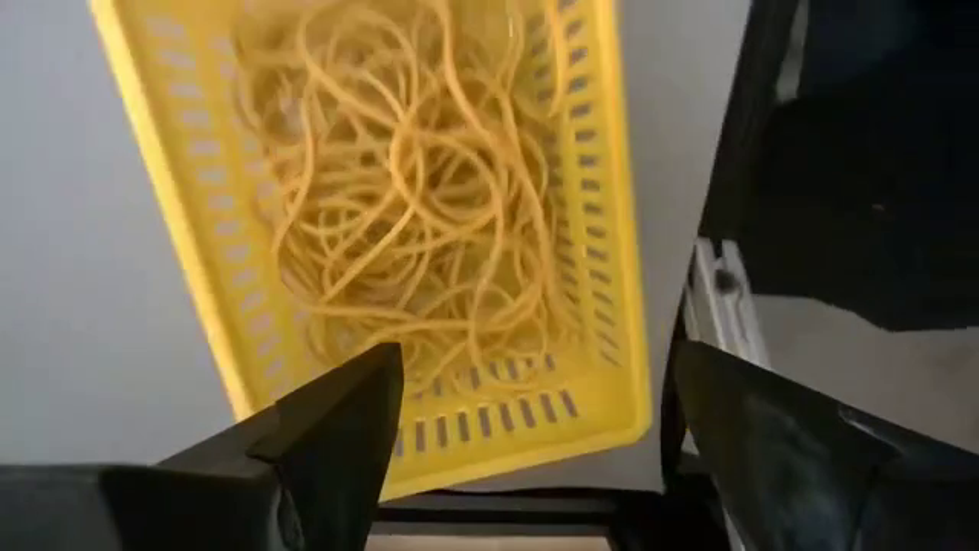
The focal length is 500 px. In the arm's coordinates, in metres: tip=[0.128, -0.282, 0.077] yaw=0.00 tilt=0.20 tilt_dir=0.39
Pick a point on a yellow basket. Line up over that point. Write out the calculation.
Yellow basket: at (614, 230)
Spot straight below the gripper: (489, 286)
Offset right in the image: about 0.030 m
Offset up in the image: about 0.023 m
Image right, in the arm's axes = (cos(yaw), sin(yaw)) = (cos(0.00), sin(0.00)) = (1.000, 0.000)
Image up, in the arm's axes = (-sin(yaw), cos(yaw)) = (0.000, 1.000)
Move = offset right * image right + offset up * image up = 0.030 * (1.000, 0.000) + 0.023 * (0.000, 1.000) = (0.030, 0.023) m
Goal = tip + move = (0.128, -0.282) + (0.030, 0.023) = (0.158, -0.259) m
Length of the move = sqrt(0.030^2 + 0.023^2) = 0.038 m
Lined up before the move (within 0.02 m)? 0.038 >= 0.02, so no
